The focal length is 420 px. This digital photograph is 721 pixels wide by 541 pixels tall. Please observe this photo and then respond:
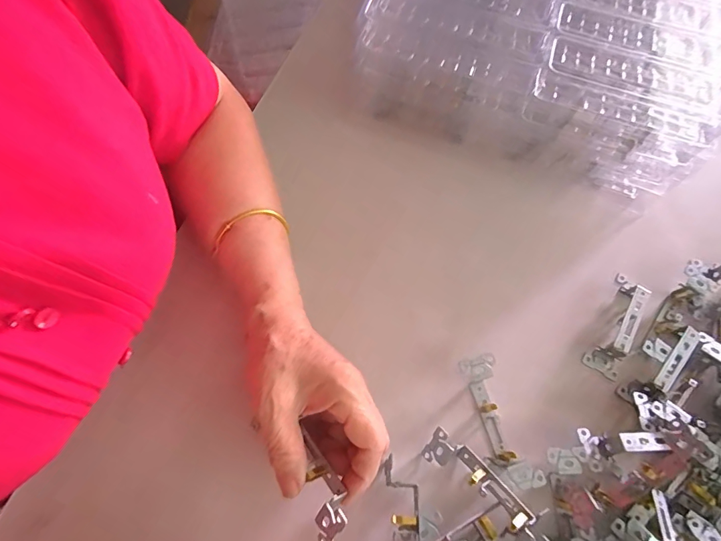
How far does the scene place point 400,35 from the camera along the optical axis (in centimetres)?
40.0

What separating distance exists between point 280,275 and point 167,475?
17.9cm

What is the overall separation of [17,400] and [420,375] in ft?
0.920

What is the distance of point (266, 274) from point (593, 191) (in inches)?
14.07

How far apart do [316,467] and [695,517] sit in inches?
11.59

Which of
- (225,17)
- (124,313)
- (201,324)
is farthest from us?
(225,17)

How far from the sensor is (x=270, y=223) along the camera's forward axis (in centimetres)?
35.5

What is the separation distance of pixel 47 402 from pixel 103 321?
50mm

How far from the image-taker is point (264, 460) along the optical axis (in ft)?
1.133

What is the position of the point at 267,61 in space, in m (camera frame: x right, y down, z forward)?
(-0.160, -0.360, 0.721)

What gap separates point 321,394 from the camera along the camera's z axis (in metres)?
0.287

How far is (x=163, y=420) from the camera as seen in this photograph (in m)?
0.347

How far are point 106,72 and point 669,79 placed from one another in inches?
19.27

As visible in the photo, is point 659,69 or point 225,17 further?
point 225,17

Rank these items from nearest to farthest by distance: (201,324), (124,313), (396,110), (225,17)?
1. (124,313)
2. (201,324)
3. (396,110)
4. (225,17)

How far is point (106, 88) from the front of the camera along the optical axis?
0.760 feet

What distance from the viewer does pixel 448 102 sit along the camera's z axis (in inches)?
16.66

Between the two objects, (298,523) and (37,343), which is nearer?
(37,343)

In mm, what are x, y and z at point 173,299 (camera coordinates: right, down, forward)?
(-169, 26, 376)

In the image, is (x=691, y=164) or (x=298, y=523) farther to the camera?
(x=691, y=164)

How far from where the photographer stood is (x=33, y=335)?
0.220 metres

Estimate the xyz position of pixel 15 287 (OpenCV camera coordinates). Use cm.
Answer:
(-16.6, 0.8, 20.2)

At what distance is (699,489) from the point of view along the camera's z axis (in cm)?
33.4
